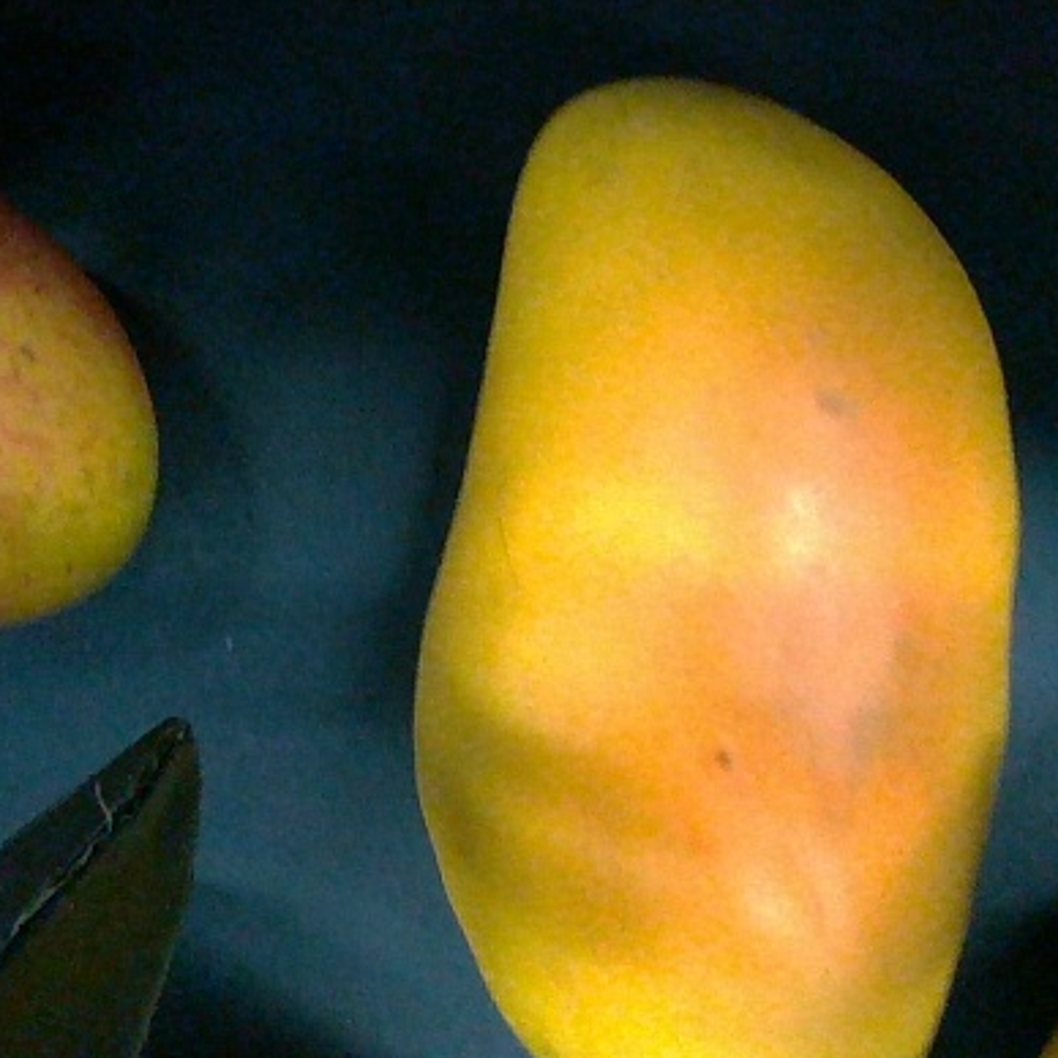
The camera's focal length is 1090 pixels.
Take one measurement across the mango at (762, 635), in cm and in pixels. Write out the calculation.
Real span ≈ 5.8 cm
Endpoints: (440, 568), (1006, 686)
Span in the image = sqrt((1006 - 440)^2 + (686 - 568)^2) = 578 px
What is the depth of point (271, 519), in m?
0.15
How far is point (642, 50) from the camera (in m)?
0.16
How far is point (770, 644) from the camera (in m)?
0.10
